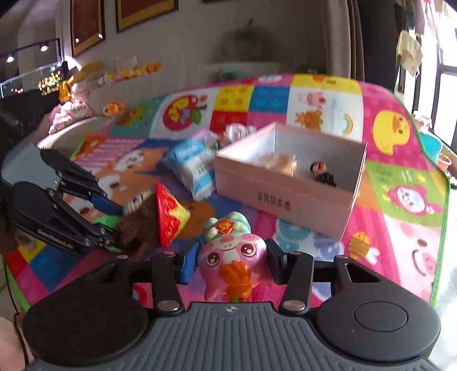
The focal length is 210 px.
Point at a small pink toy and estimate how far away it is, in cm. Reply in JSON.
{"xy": [232, 262], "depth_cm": 10.3}
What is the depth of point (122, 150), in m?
0.548
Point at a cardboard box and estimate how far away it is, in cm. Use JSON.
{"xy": [297, 199], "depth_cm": 24.9}
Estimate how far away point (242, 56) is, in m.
1.111
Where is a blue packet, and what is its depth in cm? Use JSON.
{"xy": [189, 160], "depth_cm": 33.8}
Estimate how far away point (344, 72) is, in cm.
67.6
